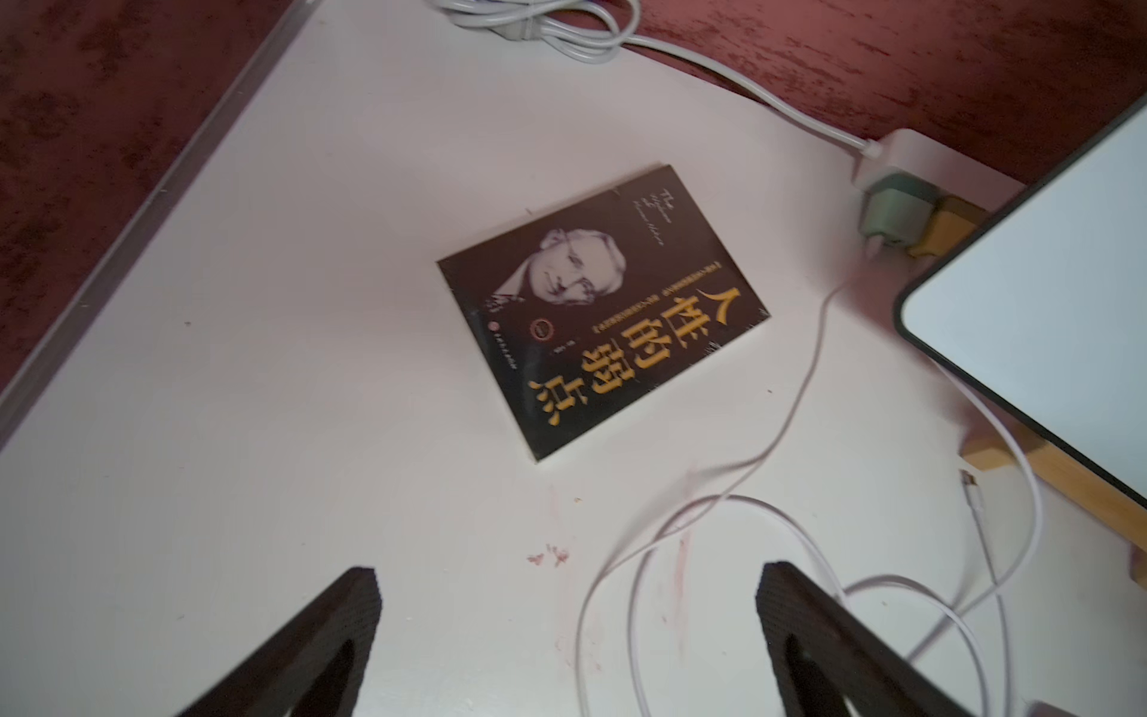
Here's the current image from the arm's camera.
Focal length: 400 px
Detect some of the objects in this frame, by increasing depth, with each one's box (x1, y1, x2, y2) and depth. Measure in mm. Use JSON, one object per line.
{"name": "black book", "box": [438, 166, 769, 459], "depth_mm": 286}
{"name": "white charging cable", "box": [962, 471, 1014, 717], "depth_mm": 311}
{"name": "white power strip", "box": [853, 128, 1024, 212], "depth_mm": 337}
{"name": "yellow charger plug", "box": [907, 197, 988, 258], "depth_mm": 339}
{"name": "green charger plug", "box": [860, 174, 941, 247], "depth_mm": 342}

